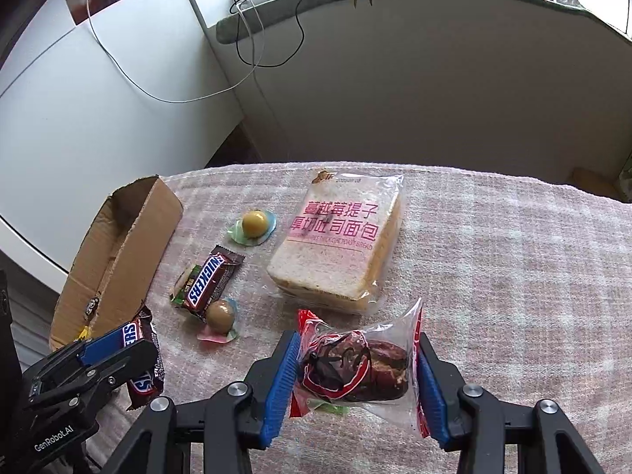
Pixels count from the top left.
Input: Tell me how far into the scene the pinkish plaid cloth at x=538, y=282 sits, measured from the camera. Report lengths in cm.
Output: 18 centimeters.
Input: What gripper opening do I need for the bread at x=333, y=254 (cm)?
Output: 8 centimeters.
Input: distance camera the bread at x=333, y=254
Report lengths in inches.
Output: 7 inches.
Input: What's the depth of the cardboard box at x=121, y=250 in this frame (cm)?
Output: 20 centimeters.
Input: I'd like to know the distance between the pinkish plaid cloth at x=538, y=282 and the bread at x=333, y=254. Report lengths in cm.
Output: 17 centimeters.
